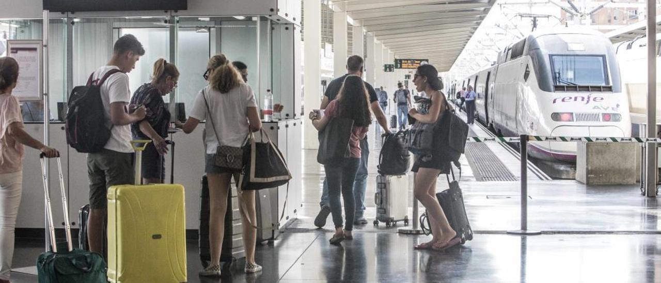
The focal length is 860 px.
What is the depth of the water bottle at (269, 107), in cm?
878.1
